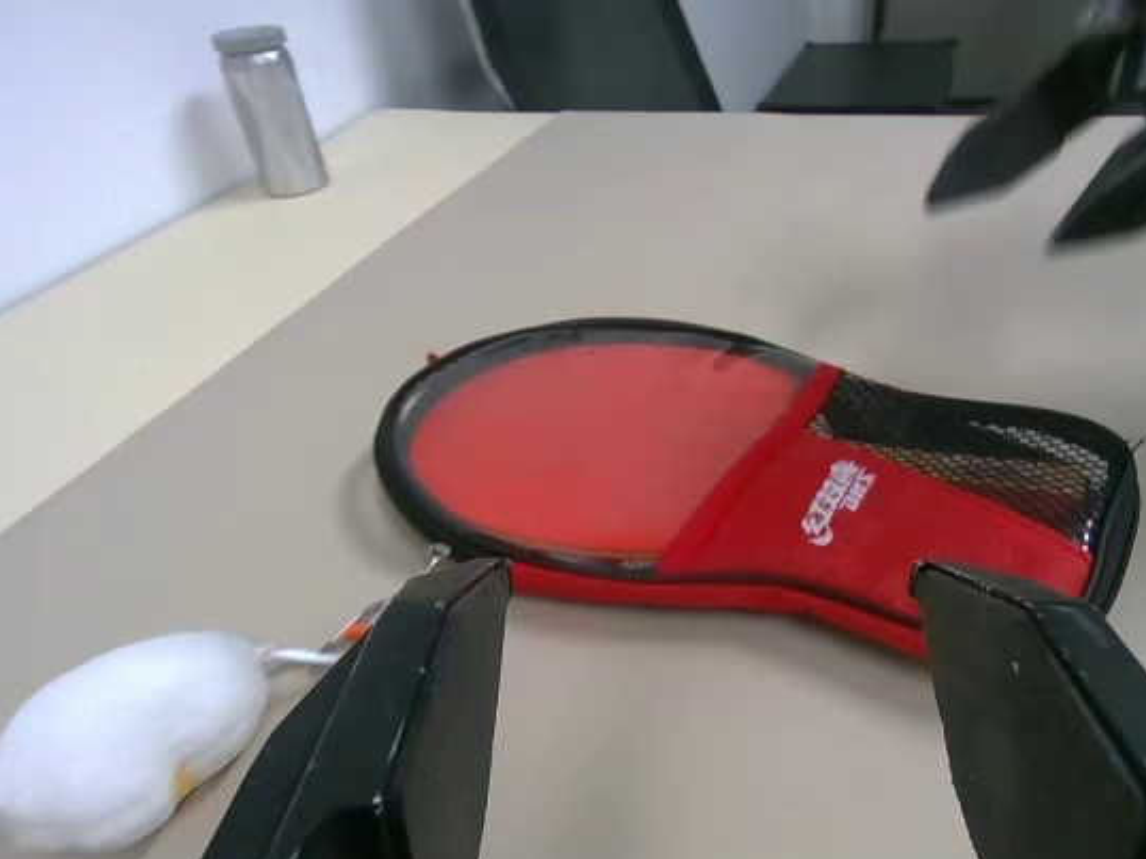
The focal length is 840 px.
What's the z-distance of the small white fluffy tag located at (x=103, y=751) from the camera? 19.6 cm.
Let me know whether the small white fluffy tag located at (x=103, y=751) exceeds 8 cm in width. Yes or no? No.
